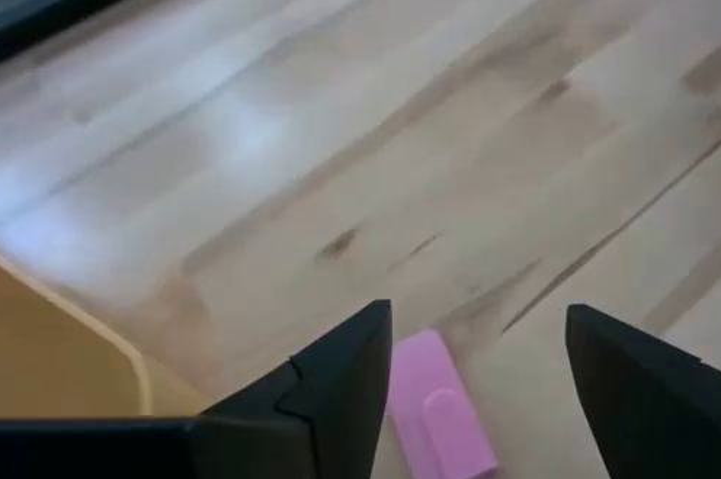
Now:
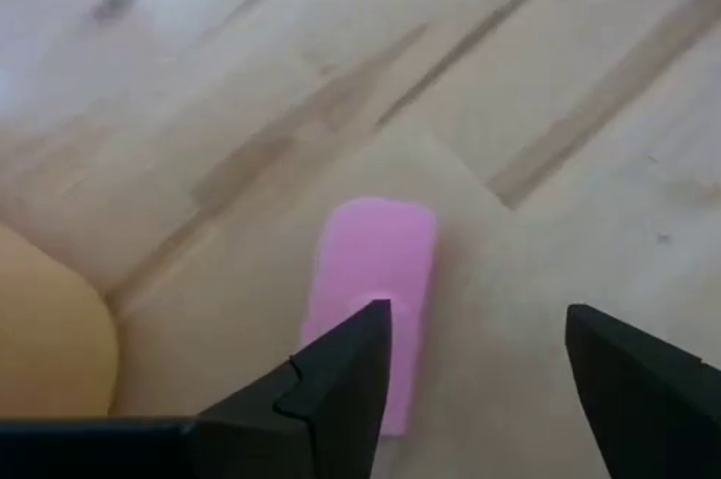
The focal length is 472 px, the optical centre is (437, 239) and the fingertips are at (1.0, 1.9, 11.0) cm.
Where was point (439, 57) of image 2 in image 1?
[549, 281]
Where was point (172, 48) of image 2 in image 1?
[372, 274]
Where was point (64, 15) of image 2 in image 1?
[307, 252]
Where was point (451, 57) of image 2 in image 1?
[556, 282]
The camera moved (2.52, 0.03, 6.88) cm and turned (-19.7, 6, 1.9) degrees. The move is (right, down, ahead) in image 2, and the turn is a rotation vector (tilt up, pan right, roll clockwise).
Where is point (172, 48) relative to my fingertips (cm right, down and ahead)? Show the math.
Same point in image 1: (372, 274)
Lens distortion: small
Without the rotation = (372, 274) rotated by (19.7, -6, -1.9) degrees = (316, 111)
Parallax in x = 316 − 172 = 144 px
Pixels from centre = 316 − 437 = -121 px
Depth = (focal length × move right − pixels from centre × move ahead) ÷ parallax = (472 × 2.52 − (-121) × 6.88) ÷ 144 = (1189.44 − (-832.48)) ÷ 144 = 2021.92 ÷ 144 = 14.0 cm
Right of the camera = (x − centre x) × depth ÷ focal length = (172 − 437) × 14.0 ÷ 472 = -7.9 cm
Down from the camera = (y − centre y) × depth ÷ focal length = (48 − 239) × 14.0 ÷ 472 = -5.7 cm
Offset = (right, down, depth) − fingertips = (-7.9, -5.7, 14.0) − (1.0, 1.9, 11.0) = (-8.9, -7.6, 3.0) cm
Is that point where the fingertips would close? no
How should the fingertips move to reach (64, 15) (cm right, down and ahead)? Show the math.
Same point in image 1: (307, 252)
Lens distortion: small
Without the rotation = (307, 252) rotated by (19.7, -6, -1.9) degrees = (241, 87)
Parallax in x = 241 − 64 = 177 px
Pixels from centre = 241 − 437 = -196 px
Depth = (focal length × move right − pixels from centre × move ahead) ÷ parallax = (472 × 2.52 − (-196) × 6.88) ÷ 177 = (1189.44 − (-1348.48)) ÷ 177 = 2537.92 ÷ 177 = 14.3 cm
Right of the camera = (x − centre x) × depth ÷ focal length = (64 − 437) × 14.3 ÷ 472 = -11.3 cm
Down from the camera = (y − centre y) × depth ÷ focal length = (15 − 239) × 14.3 ÷ 472 = -6.8 cm
Offset = (right, down, depth) − fingertips = (-11.3, -6.8, 14.3) − (1.0, 1.9, 11.0) = (-12.3, -8.7, 3.3) cm
Is that point where the fingertips would close? no
